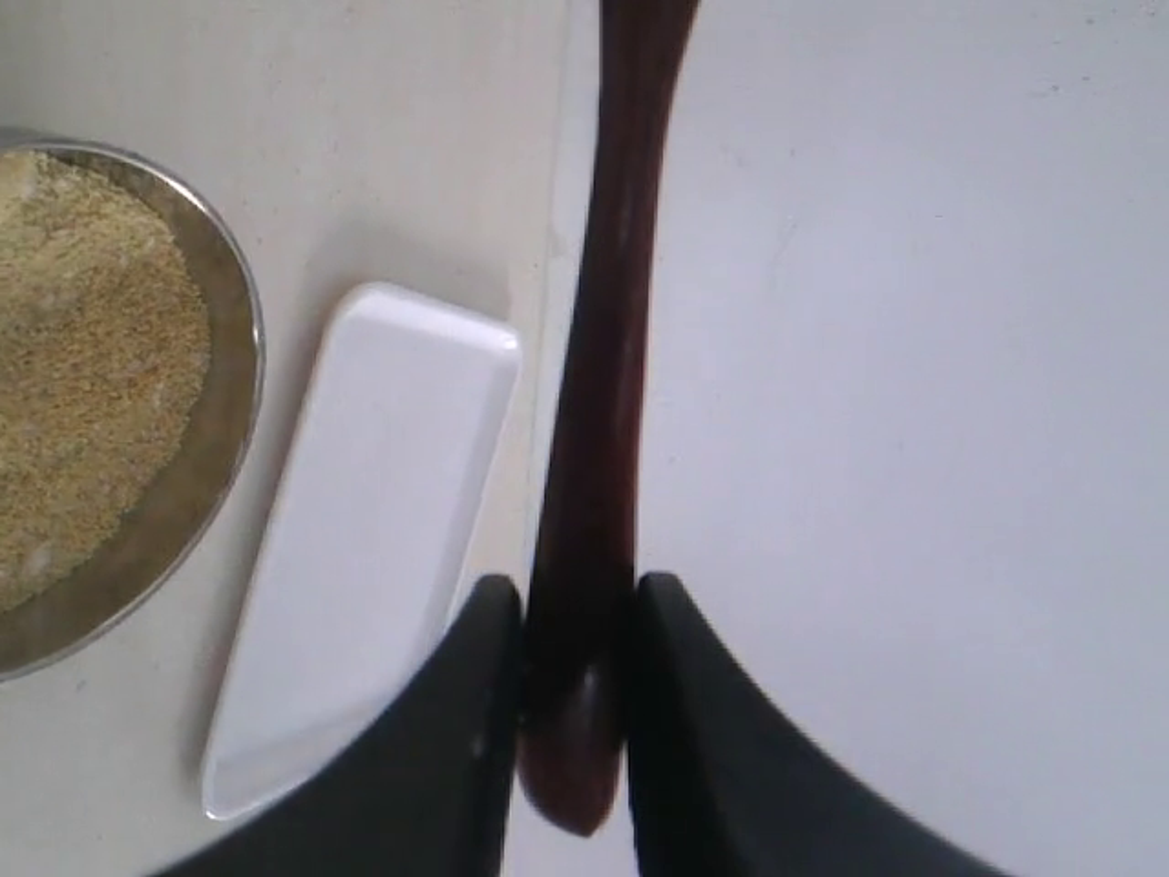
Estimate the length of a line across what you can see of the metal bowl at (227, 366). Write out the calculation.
Actual size ≈ 12.9 cm
Opposite edges: (131, 156), (131, 611)
Apparent size = 611 − 156 = 455 px
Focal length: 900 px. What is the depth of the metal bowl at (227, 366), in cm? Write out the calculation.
Distance = focal length × actual size ÷ apparent size = 900 × 12.9 ÷ 455 = 25.5 cm
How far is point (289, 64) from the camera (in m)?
0.345
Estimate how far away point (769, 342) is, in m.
0.539
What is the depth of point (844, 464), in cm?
54.3
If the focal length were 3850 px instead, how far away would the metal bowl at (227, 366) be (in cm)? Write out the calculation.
Distance = focal length × actual size ÷ apparent size = 3850 × 12.9 ÷ 455 = 109.2 cm
